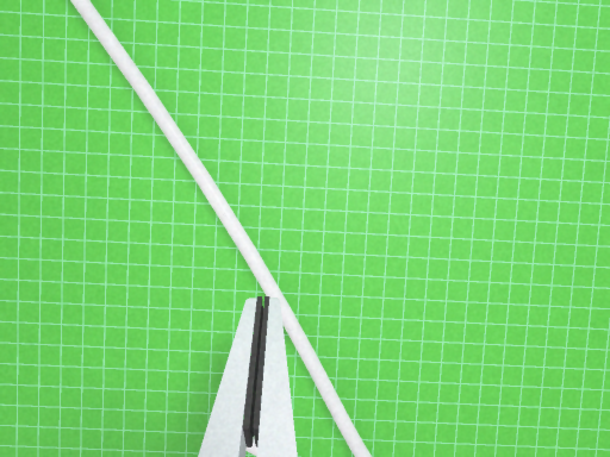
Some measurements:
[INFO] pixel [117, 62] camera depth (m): 0.16
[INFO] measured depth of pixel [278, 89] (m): 0.17
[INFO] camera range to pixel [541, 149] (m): 0.17
